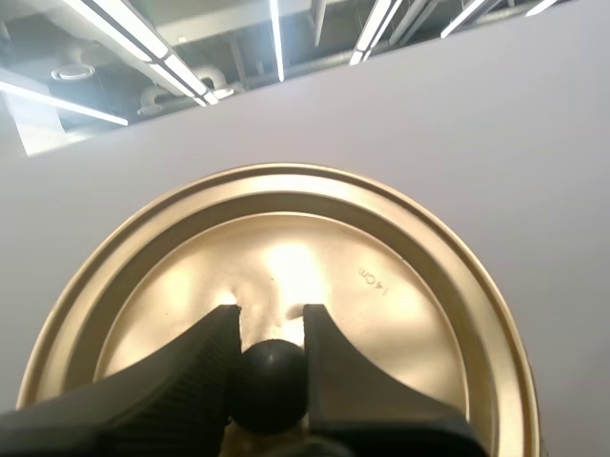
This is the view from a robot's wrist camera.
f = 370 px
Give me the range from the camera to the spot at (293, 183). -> 14.9 centimetres
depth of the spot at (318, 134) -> 43.7 centimetres
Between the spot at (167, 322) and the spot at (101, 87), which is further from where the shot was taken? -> the spot at (101, 87)
